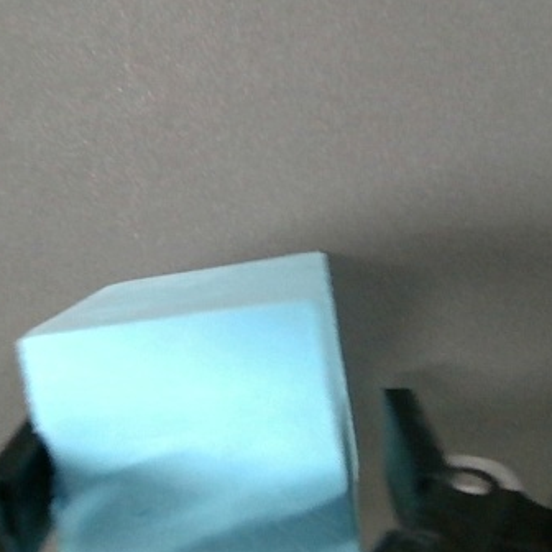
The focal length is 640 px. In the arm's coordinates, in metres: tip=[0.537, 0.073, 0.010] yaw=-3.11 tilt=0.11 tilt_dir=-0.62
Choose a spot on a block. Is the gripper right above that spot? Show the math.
Block: pixel (196, 424)
Going straight down, the gripper lands at: (232, 441)
Offset right in the image ≈ 0.002 m
Offset up in the image ≈ 0.021 m
Image right, in the arm's axes = (cos(yaw), sin(yaw)) = (cos(-3.11), sin(-3.11)) = (-1.000, -0.032)
Image up, in the arm's axes = (-sin(yaw), cos(yaw)) = (0.032, -1.000)
Move = offset right · image right + offset up · image up = 0.002 · (-1.000, -0.032) + 0.021 · (0.032, -1.000) = (-0.001, -0.021) m
Goal = tip + move = (0.537, 0.073) + (-0.001, -0.021) = (0.536, 0.052) m
Distance to move = √((-0.001)² + (-0.021)²) = 0.021 m
Lined up (within 0.02 m)? 0.021 ≥ 0.02, so no
